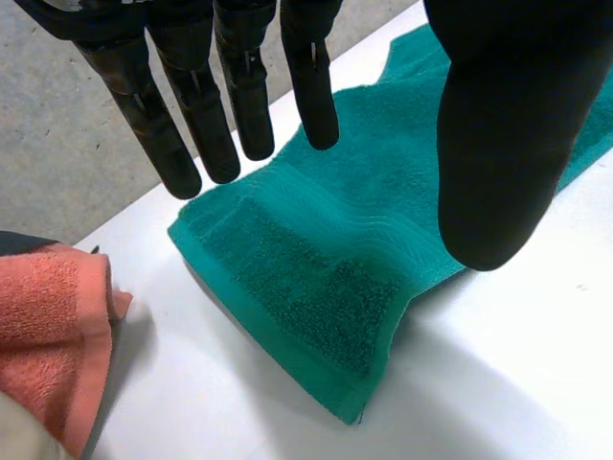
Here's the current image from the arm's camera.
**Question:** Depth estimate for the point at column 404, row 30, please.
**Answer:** Around 633 mm.

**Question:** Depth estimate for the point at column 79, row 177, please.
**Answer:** Around 575 mm.

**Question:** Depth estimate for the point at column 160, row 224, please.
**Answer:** Around 464 mm.

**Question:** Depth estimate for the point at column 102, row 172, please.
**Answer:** Around 590 mm.

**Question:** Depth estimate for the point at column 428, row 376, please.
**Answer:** Around 164 mm.

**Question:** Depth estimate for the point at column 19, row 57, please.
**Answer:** Around 501 mm.

